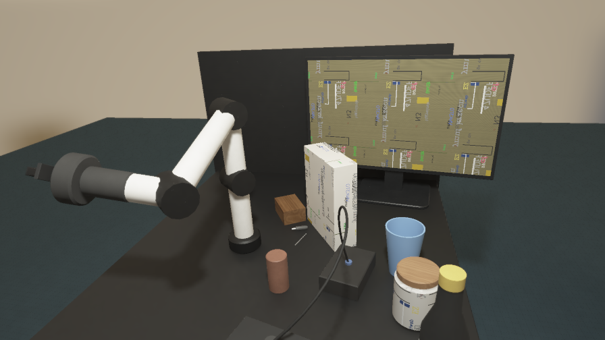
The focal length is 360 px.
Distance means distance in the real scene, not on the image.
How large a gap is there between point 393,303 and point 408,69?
619 mm

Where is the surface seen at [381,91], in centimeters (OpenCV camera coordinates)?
(22.3, -22.3, 102.8)

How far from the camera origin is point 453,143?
3.326ft

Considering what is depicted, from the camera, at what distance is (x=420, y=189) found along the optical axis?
3.715ft

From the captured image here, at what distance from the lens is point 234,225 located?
0.87 m

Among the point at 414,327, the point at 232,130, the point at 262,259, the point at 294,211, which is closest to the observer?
the point at 414,327

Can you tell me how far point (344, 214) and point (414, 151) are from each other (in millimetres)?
356

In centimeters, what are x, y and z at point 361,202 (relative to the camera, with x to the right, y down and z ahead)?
(17.8, 9.7, 109.2)

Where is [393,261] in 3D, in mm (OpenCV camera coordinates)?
(191, 192, 761)

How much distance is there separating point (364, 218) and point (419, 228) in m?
0.25

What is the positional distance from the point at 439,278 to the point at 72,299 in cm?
217.6

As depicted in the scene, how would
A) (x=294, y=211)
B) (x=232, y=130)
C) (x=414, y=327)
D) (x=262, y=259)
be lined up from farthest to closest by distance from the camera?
1. (x=294, y=211)
2. (x=262, y=259)
3. (x=232, y=130)
4. (x=414, y=327)

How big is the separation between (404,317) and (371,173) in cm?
66.9

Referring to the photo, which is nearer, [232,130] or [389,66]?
[232,130]

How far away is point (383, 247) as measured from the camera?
0.88 meters

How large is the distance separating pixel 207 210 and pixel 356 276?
548mm

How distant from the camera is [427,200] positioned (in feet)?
3.49

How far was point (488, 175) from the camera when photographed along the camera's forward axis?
101.4 cm

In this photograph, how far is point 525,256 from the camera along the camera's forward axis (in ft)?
7.03

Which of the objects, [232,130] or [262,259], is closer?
[232,130]

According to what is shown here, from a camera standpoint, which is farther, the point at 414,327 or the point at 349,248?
the point at 349,248

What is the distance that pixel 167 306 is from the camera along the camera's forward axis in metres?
0.73

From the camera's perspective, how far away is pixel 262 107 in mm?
1251
